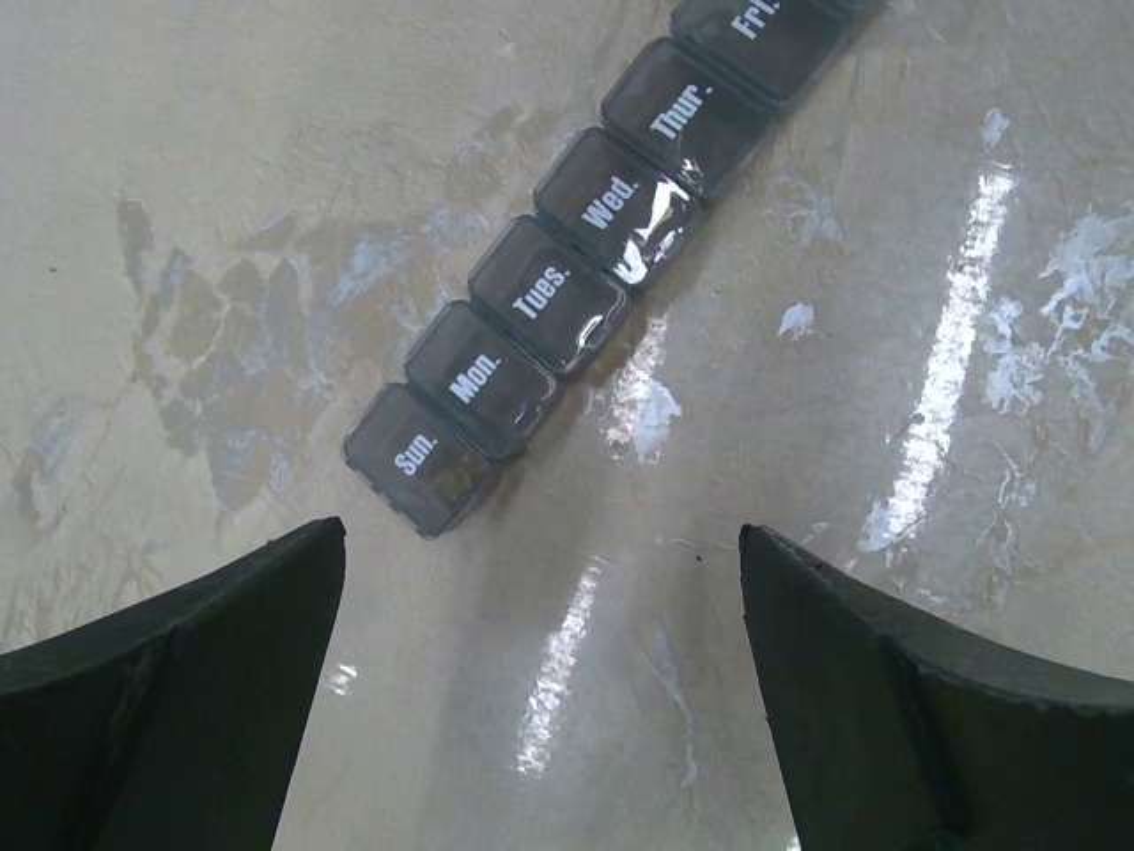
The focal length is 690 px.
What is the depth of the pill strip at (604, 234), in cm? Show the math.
Actual size ≈ 4.0 cm
Edges: (541, 185), (659, 278)
Apparent size = sqrt((659 - 541)^2 + (278 - 185)^2) = 150 px
Distance = focal length * actual size / apparent size = 690 * 4.0 / 150 = 18.4 cm
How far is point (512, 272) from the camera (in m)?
0.18
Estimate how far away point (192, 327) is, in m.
0.23
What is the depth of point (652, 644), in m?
0.19
